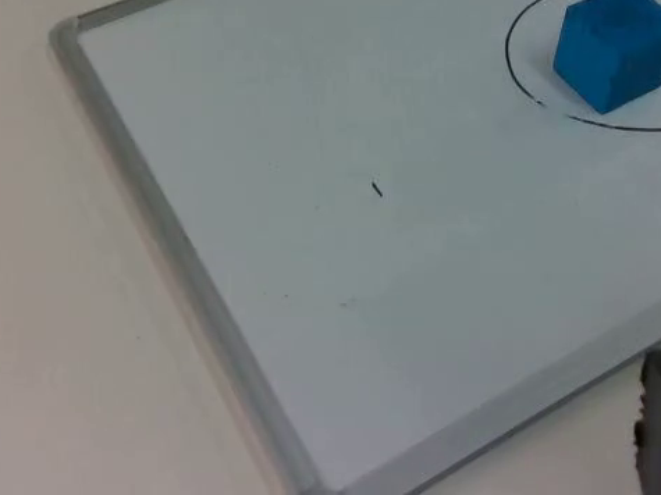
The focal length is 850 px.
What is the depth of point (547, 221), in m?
0.47
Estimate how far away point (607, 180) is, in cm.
48.5
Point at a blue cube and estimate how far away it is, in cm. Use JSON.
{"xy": [618, 42], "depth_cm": 48.6}
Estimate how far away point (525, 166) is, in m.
0.49
